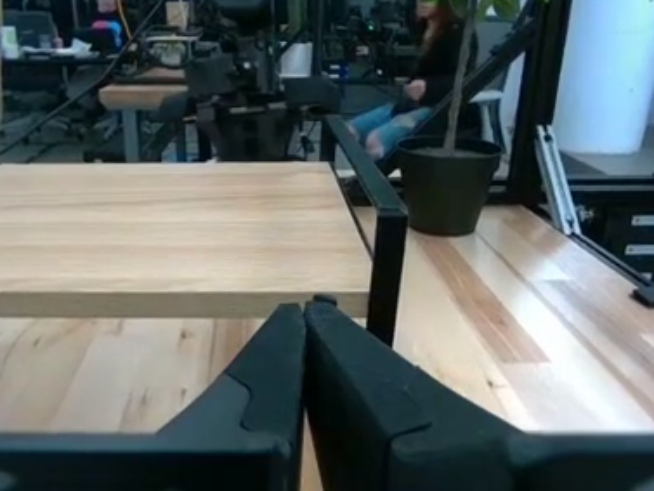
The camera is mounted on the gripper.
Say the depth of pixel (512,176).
~0.777 m
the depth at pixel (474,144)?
~0.679 m
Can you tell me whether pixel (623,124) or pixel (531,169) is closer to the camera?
Pixel (531,169)
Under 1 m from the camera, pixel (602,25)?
Nope
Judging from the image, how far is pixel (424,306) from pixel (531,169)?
~0.354 m
